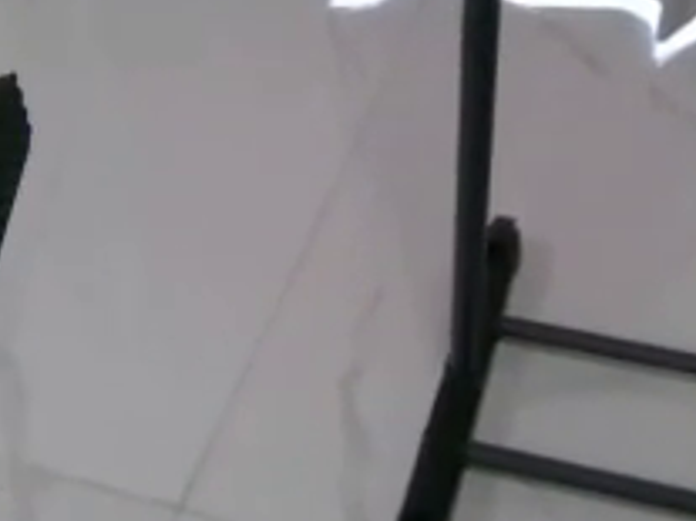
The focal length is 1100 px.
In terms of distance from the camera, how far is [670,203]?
1154 millimetres

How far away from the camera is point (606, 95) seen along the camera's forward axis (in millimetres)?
1285

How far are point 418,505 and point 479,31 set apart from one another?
38.5 cm

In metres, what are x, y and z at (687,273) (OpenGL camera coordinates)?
(0.335, -0.011, -1.084)

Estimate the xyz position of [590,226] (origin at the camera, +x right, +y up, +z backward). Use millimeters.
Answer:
(250, 37, -1131)

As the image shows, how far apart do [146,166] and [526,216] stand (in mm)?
412

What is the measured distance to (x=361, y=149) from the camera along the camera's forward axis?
1.22m

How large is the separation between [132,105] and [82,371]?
0.38 meters

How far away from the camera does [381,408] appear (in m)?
0.98

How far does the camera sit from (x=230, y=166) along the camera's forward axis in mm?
1196

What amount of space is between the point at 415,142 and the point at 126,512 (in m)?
0.53

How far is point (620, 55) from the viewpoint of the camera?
1338 mm

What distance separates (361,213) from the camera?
1.15m

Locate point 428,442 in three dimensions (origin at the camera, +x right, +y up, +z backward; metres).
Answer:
(0.066, -0.143, -0.904)

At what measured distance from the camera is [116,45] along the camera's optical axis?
1.35 metres

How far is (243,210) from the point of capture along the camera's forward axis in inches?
45.26

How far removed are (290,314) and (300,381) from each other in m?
0.08

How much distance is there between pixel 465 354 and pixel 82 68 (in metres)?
0.67
